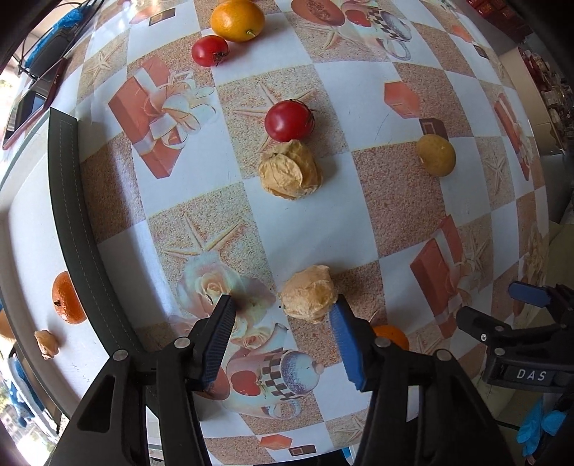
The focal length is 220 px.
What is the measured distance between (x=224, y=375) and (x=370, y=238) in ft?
0.418

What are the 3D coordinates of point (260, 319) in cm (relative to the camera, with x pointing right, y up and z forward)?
(-1.2, -4.3, 12.1)

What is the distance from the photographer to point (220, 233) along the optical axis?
113 mm

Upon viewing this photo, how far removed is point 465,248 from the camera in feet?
0.402

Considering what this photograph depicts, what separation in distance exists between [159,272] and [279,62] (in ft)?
0.479

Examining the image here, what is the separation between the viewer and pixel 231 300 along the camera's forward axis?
113mm

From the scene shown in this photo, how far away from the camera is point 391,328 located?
0.110 metres

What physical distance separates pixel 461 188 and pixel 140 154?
0.707 ft

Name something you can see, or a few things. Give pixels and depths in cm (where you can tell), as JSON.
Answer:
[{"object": "papery husked fruit", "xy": [309, 293], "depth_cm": 10.0}, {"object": "orange", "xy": [237, 19]}, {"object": "smaller tomato", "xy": [209, 50]}, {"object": "red tomato", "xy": [287, 119], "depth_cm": 9.0}, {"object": "small husked fruit", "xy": [47, 343]}, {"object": "mandarin", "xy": [66, 298]}]

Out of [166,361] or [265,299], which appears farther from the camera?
[265,299]

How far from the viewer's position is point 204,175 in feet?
0.357

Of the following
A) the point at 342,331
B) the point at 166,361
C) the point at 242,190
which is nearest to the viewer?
the point at 166,361

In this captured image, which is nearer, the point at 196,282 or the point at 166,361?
the point at 166,361

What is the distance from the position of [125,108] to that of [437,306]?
0.260 metres

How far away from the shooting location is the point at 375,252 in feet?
0.392

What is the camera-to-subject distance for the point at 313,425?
0.452 feet

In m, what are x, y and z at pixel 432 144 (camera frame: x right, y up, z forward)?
(0.086, 0.057, 0.095)

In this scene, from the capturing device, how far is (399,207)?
0.116 m
